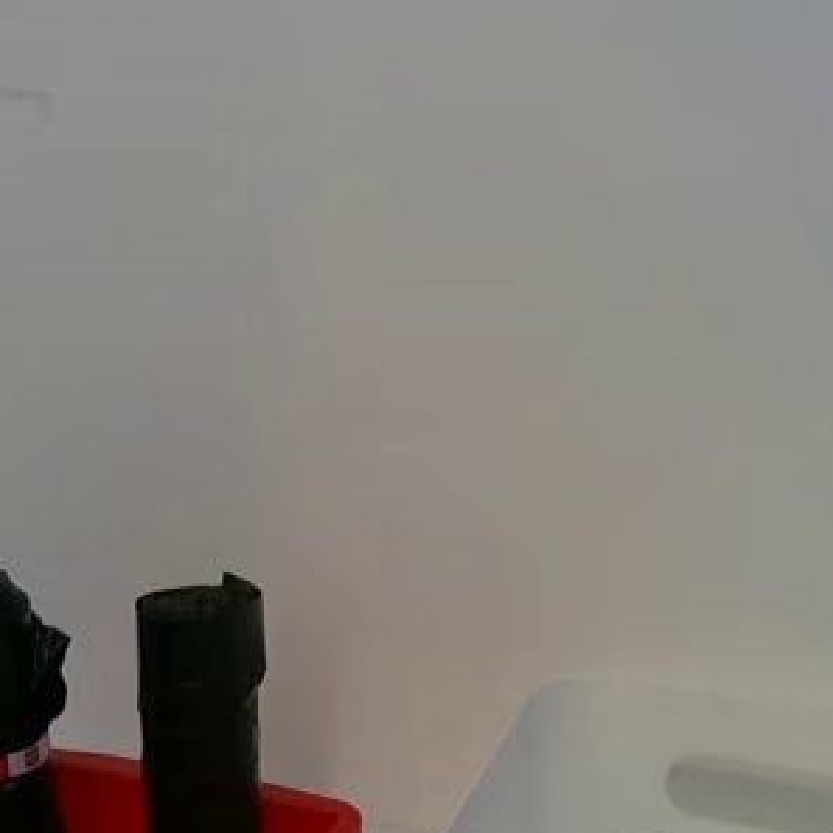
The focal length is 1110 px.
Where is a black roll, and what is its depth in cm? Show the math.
Location: (203, 663)
Edges: (144, 782), (256, 776)
Span in pixels = √((256 − 144)² + (782 − 776)²) = 112 px
Physical span ≈ 4.3 cm
Depth = focal length × physical span ÷ span in pixels = 1110 × 4.3 ÷ 112 = 42.6 cm
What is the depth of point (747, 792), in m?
0.455
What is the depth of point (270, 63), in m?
0.464
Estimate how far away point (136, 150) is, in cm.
49.4
